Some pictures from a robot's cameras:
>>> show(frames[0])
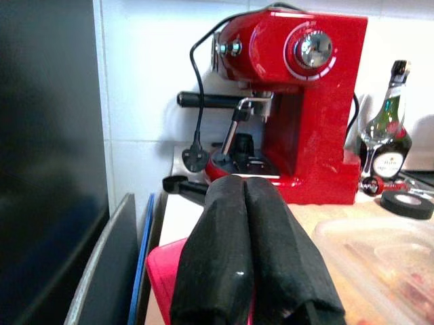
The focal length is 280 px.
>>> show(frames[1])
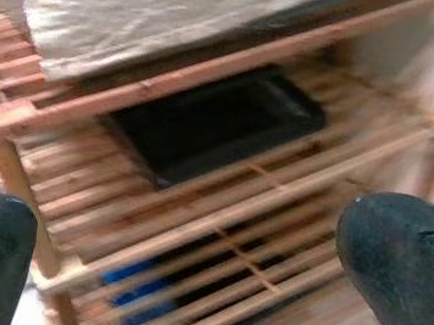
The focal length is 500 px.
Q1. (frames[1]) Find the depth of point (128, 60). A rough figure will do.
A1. around 0.40 m

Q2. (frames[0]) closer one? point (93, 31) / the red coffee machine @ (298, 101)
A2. the red coffee machine @ (298, 101)

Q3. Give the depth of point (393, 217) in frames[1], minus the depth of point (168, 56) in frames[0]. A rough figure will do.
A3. -0.44 m

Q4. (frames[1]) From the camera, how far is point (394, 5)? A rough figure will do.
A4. around 0.52 m

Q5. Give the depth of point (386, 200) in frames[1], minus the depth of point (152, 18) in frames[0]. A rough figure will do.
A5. -0.41 m

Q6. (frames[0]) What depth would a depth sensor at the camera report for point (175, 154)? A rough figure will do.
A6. around 0.58 m

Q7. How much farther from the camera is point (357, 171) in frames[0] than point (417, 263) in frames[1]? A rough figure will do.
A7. 0.36 m

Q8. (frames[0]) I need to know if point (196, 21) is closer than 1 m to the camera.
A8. yes

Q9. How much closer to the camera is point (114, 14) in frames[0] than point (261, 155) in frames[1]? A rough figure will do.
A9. 0.11 m

